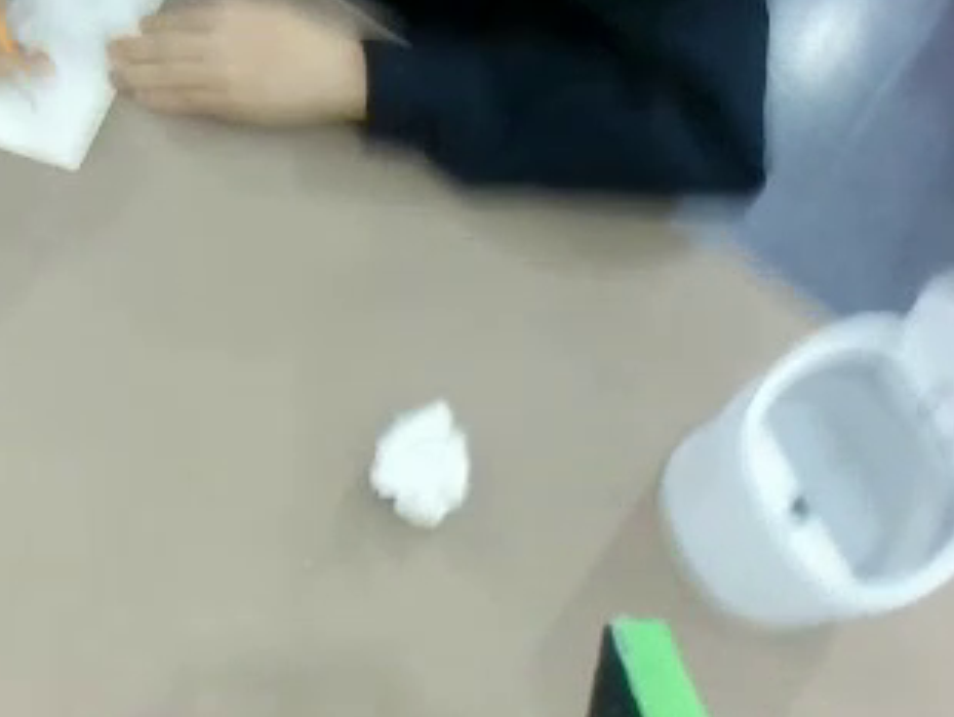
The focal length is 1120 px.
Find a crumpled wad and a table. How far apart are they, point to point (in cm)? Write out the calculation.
Crumpled wad: pixel (423, 463), depth ≈ 60.1 cm
Table: pixel (10, 395), depth ≈ 62.8 cm
Gap in the image plane ≈ 23.9 cm
Depth gap = 62.8 - 60.1 = 2.7 cm
Straight-line distance = √(gap in the image plane² + depth gap²) = √(23.9² + 2.7²) = 24.1 cm
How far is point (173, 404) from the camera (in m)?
0.633
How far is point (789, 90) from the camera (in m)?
1.799
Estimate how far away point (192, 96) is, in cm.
66.4
